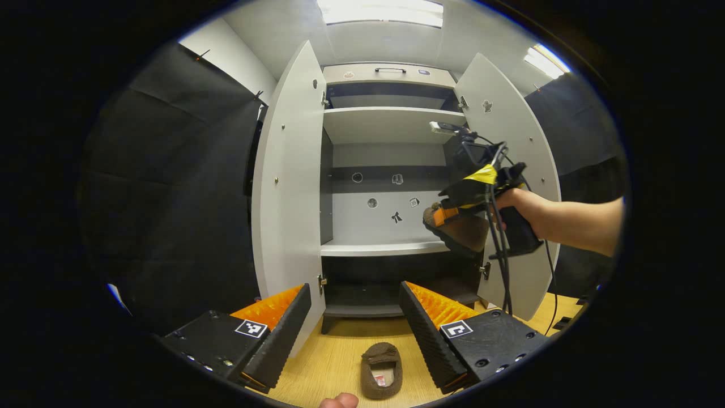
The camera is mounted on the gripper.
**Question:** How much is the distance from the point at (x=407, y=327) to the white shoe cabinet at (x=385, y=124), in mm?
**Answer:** 711 millimetres.

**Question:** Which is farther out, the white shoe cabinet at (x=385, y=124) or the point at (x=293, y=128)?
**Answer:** The white shoe cabinet at (x=385, y=124).

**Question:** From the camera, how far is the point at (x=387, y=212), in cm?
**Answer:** 68.7 centimetres.

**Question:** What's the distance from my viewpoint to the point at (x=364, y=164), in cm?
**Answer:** 69.7 centimetres.

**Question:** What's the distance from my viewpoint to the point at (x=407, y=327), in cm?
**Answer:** 39.4 centimetres.

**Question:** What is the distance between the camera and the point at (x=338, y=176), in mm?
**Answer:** 690 millimetres.

